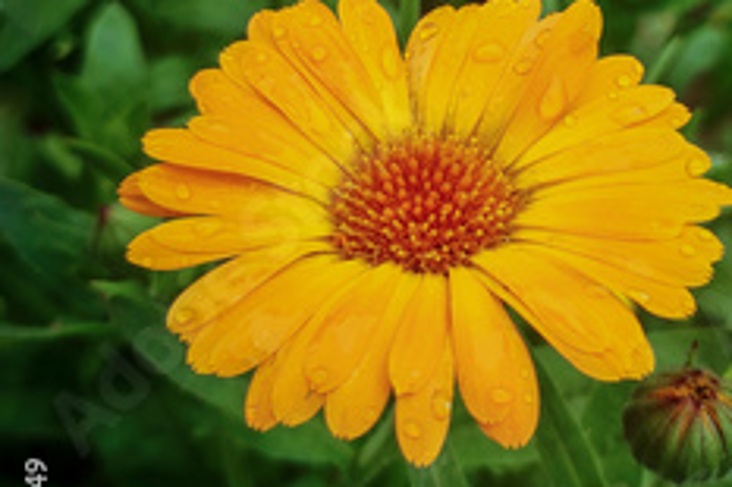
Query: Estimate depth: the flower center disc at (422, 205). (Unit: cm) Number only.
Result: 21.1
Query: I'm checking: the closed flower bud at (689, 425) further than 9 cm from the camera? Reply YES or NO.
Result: YES
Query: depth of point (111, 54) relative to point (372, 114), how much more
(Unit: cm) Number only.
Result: 7.0
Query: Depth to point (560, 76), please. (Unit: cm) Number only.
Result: 20.2
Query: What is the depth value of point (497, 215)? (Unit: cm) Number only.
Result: 21.1
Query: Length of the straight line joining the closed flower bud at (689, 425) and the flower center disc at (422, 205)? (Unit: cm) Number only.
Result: 4.4
